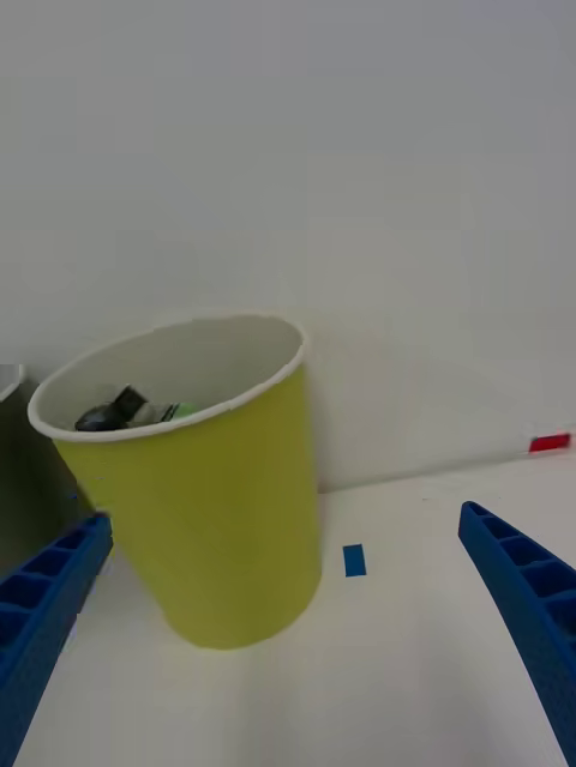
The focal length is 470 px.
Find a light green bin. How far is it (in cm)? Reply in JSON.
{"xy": [227, 529], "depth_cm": 32.0}
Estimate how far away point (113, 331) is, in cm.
44.1
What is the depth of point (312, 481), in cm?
38.9
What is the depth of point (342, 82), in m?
0.36
